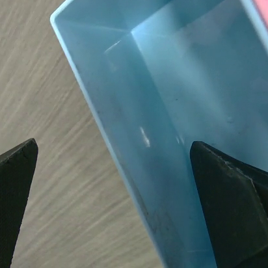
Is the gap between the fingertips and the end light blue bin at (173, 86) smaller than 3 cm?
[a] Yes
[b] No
[b] No
